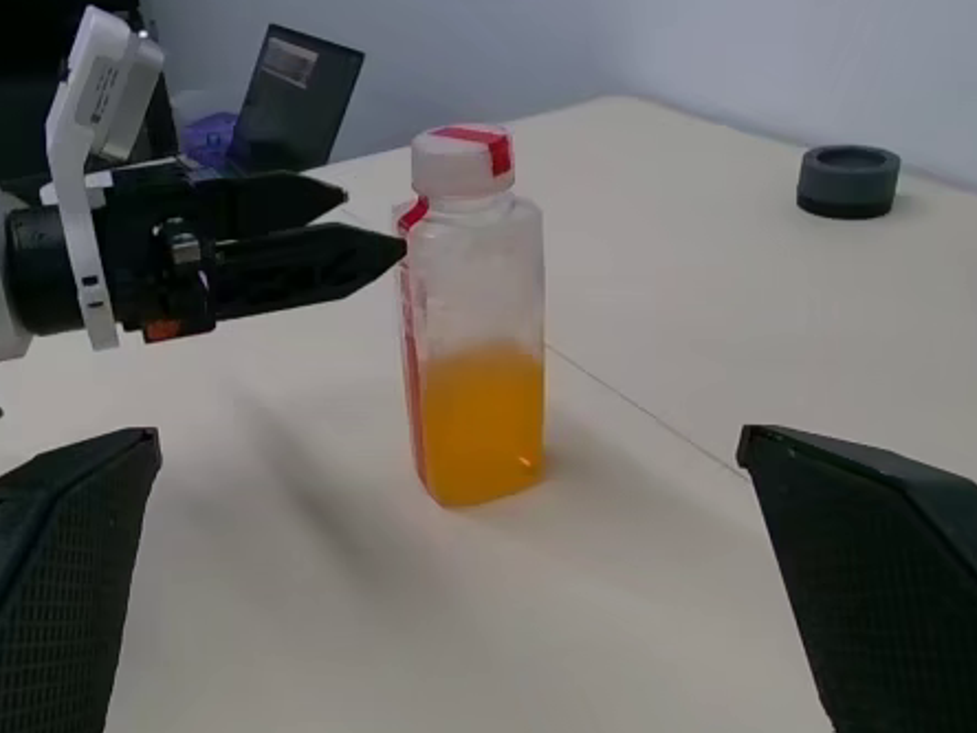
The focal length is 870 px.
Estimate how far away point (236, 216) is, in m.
0.329
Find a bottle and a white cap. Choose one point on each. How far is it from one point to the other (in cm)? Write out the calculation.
Bottle: pixel (474, 267), depth: about 32.6 cm
White cap: pixel (458, 161), depth: about 30.8 cm
Offset in the image plane: about 3.6 cm
Depth offset = 32.6 - 30.8 = 1.8 cm
Distance = sqrt(offset in the image plane^2 + depth offset^2) = sqrt(3.6^2 + 1.8^2) = 4.0 cm
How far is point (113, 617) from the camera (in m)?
0.085
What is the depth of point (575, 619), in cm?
33.4
